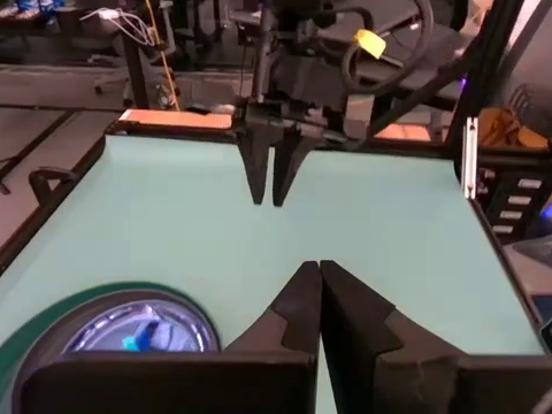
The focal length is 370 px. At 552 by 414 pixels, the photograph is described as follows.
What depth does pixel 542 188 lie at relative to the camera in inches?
30.85

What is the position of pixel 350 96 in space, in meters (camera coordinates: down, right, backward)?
(-0.101, 0.068, -0.340)

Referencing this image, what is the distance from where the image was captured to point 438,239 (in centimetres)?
59.8

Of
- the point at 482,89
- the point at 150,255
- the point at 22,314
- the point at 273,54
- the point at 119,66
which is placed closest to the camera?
the point at 273,54

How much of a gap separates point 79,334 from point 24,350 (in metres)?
0.056

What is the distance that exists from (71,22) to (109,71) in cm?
182.2

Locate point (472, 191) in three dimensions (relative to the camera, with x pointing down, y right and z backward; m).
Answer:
(-0.029, 0.369, -0.693)

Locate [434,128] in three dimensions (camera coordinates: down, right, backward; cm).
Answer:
(-19.1, 38.4, -89.8)

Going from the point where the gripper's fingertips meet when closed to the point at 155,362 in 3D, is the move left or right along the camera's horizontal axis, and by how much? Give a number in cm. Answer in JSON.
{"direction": "left", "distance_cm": 2.3}

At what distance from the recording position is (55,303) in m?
0.485

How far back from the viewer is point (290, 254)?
563 mm

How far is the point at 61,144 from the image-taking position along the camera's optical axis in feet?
8.425

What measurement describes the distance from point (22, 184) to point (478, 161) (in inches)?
93.03

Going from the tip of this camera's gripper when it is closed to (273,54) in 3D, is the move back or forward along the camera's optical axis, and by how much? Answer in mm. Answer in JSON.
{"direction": "forward", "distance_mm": 221}

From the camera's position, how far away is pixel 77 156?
2.440 meters

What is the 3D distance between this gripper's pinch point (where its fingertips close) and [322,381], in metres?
0.349

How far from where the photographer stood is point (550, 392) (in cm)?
3.5

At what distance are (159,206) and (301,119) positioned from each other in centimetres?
38.5

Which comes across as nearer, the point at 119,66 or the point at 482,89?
the point at 482,89

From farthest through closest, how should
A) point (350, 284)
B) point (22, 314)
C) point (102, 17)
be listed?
1. point (102, 17)
2. point (22, 314)
3. point (350, 284)

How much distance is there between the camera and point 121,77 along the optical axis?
350.0cm

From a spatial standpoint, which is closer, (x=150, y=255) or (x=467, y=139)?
(x=150, y=255)

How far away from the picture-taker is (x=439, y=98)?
96.7 centimetres

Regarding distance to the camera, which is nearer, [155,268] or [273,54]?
[273,54]

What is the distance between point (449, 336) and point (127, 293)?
0.402m

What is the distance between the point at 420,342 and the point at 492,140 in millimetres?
1330

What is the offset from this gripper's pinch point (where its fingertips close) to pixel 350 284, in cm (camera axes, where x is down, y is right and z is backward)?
(-0.2, 0.6, 2.2)
